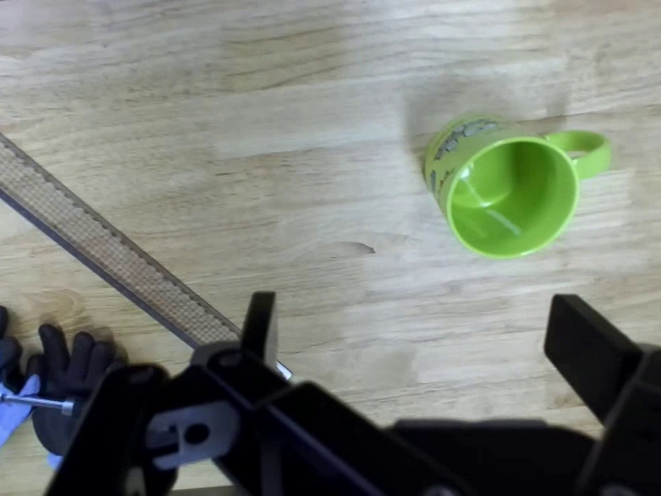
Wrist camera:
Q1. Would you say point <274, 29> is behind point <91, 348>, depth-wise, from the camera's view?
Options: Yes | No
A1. No

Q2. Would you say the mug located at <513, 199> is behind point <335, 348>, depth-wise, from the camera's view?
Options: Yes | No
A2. No

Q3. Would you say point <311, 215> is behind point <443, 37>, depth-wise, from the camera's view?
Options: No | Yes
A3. Yes

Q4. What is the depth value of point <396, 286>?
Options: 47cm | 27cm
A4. 47cm

